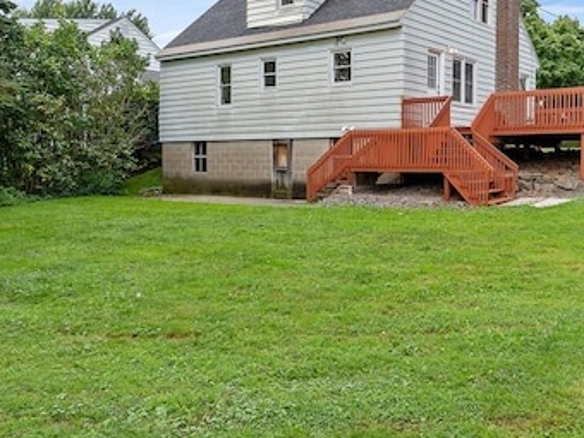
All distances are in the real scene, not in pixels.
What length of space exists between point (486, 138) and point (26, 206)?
37.5ft

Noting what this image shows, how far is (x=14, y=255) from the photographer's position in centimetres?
955

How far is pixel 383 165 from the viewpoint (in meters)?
14.0

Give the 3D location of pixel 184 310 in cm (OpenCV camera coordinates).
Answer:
(-99, 85, 611)

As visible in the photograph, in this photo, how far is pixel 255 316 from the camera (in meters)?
5.73

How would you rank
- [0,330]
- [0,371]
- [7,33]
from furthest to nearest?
1. [7,33]
2. [0,330]
3. [0,371]

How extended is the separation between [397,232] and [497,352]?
200 inches

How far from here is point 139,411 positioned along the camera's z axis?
400 centimetres

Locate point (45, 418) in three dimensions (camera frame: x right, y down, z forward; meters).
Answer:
(-1.45, 1.18, 4.04)

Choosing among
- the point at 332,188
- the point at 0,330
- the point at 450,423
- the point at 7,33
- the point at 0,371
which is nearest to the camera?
the point at 450,423

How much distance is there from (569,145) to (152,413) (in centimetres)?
2343

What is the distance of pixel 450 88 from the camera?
15.8m

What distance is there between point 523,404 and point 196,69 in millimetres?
17724

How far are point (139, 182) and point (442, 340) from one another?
19.3 meters

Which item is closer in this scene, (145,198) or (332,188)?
(332,188)

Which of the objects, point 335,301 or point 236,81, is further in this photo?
point 236,81

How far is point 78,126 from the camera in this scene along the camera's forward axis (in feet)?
63.3

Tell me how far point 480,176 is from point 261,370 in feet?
29.7

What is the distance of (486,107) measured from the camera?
14138 millimetres

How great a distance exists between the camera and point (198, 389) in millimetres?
4236

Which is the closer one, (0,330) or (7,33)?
(0,330)

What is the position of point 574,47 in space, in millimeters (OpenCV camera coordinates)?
(11977, -7280, 24223)

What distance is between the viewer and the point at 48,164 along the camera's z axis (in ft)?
62.5
